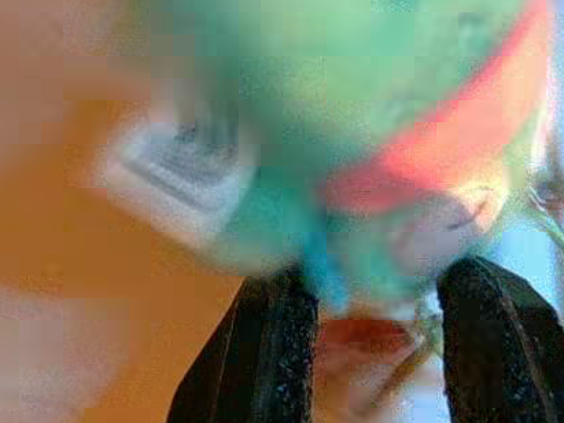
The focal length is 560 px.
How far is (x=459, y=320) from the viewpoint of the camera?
9.0 cm

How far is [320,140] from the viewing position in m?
0.07

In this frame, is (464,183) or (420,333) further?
(420,333)

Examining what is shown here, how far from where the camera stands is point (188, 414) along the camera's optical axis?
7.3 cm

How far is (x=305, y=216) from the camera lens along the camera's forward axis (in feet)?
0.27

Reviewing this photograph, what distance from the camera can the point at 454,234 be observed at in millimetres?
86

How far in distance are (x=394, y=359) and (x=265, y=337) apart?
0.156 feet

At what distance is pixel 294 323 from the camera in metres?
0.08

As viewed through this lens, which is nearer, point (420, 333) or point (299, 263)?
point (299, 263)

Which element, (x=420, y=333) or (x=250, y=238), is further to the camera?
(x=420, y=333)

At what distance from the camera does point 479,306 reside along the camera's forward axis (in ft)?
0.28

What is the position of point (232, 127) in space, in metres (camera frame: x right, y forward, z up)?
(-0.006, 0.075, 0.011)

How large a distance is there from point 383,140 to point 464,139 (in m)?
0.01

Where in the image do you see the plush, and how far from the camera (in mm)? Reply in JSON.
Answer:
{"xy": [354, 61], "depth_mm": 68}

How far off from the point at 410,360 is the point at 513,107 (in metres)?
0.06

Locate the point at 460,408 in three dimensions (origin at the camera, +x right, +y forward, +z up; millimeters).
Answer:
(30, 93, -34)

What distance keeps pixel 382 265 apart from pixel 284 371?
0.076 ft

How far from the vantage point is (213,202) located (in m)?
0.08
